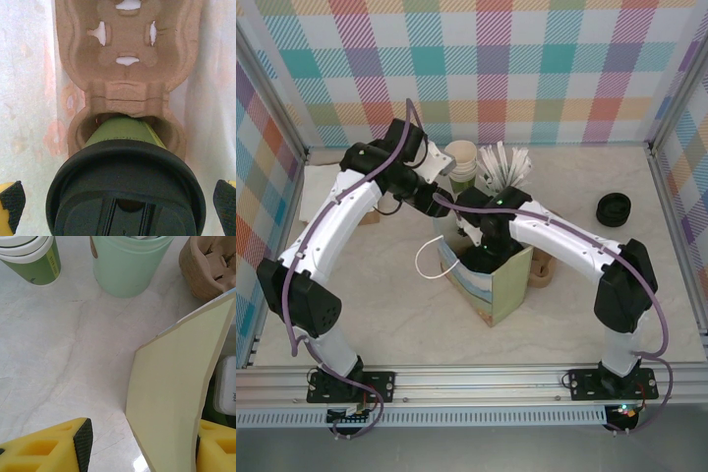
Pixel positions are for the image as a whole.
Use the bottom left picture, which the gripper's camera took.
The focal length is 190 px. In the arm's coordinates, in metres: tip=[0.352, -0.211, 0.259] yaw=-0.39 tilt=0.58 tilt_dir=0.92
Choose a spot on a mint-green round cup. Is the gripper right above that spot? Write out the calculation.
Mint-green round cup: at (128, 265)
Where the gripper would land: (112, 390)
Error right in the image ≈ 0.013 m
Error up in the image ≈ 0.158 m
Image right, in the arm's axes = (cos(yaw), sin(yaw)) = (cos(-0.39), sin(-0.39)) = (0.925, -0.380)
Image up, in the arm's axes = (-sin(yaw), cos(yaw)) = (0.380, 0.925)
Move = error right · image right + error up · image up = 0.013 · (0.925, -0.380) + 0.158 · (0.380, 0.925) = (0.072, 0.141) m
New position = tip + move = (0.352, -0.211) + (0.072, 0.141) = (0.424, -0.070) m
Distance to move = √(0.072² + 0.141²) = 0.158 m
Lined up (within 0.02 m)? 0.158 ≥ 0.02, so no
